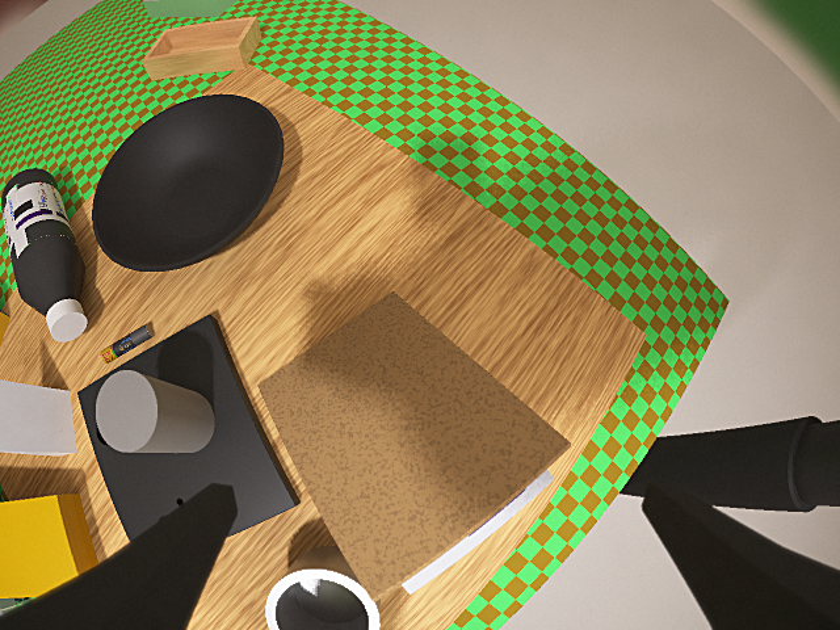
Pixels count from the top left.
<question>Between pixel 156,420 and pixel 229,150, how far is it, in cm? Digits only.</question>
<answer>22.3</answer>
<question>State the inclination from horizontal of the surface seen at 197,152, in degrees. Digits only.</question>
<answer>37</answer>
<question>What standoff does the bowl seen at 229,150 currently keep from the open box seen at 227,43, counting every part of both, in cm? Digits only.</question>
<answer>8.9</answer>
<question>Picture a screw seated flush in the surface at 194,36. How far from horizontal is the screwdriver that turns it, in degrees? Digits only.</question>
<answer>1</answer>
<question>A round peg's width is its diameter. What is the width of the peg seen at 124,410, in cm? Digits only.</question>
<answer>3.9</answer>
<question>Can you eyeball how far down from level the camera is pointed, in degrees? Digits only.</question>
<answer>72</answer>
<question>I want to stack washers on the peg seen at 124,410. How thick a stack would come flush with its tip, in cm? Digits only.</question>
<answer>6.8</answer>
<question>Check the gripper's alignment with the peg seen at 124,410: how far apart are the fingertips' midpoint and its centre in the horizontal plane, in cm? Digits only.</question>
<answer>14.0</answer>
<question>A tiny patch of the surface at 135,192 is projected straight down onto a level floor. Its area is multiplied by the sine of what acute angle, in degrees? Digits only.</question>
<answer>44</answer>
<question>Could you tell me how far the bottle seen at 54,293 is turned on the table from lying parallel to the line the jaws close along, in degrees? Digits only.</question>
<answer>46</answer>
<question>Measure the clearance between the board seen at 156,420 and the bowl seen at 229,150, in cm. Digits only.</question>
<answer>3.3</answer>
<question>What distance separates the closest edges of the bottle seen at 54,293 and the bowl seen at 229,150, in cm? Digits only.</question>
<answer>2.8</answer>
